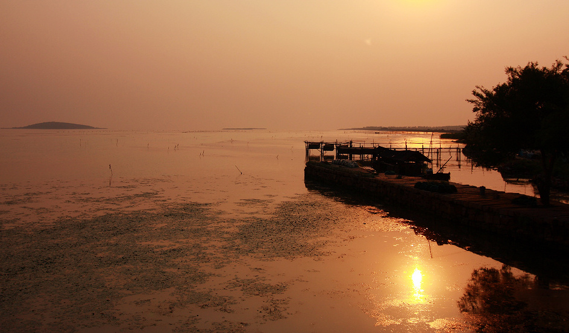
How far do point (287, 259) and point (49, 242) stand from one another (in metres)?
9.90

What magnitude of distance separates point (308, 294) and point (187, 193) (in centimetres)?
2097

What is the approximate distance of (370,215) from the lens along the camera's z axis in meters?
23.9

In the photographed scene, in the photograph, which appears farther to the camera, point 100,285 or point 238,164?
point 238,164

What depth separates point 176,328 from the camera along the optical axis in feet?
30.4

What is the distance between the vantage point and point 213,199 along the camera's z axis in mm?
28312

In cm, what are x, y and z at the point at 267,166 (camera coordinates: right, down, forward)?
(-242, 4, 5744)

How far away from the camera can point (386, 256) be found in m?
15.3

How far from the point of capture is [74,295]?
36.6 feet

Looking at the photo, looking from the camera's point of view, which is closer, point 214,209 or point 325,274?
point 325,274

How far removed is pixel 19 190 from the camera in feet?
103

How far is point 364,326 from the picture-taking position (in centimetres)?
957

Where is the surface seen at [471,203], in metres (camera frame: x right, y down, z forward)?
(9.07, 1.80, 19.78)

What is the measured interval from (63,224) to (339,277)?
14277 mm

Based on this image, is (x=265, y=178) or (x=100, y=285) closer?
(x=100, y=285)

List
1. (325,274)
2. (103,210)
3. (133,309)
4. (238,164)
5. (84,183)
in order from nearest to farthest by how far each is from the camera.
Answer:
(133,309), (325,274), (103,210), (84,183), (238,164)

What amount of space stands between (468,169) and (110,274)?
160ft

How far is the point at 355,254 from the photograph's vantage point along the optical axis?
1542cm

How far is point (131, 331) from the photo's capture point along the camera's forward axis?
912 cm

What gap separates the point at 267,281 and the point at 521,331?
6699 mm

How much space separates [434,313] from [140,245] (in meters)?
11.3

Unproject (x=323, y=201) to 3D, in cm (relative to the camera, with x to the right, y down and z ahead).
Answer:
(275, 245, 2884)

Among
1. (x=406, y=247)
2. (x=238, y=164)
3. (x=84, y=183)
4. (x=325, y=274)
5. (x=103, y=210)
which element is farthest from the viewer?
(x=238, y=164)
